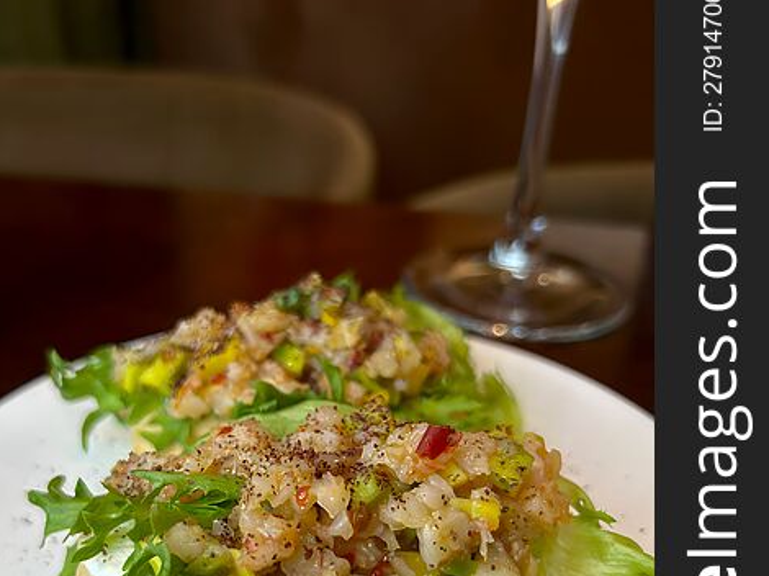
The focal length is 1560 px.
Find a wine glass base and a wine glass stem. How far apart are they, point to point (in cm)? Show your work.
Wine glass base: at (519, 295), depth: about 52.0 cm
Wine glass stem: at (540, 105), depth: about 50.3 cm
Offset in the image plane: about 6.0 cm
Depth offset = 52.0 - 50.3 = 1.7 cm
Total distance = sqrt(offset in the image plane^2 + depth offset^2) = sqrt(6.0^2 + 1.7^2) = 6.2 cm
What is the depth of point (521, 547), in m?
0.337
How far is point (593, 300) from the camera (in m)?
0.522
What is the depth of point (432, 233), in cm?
57.8
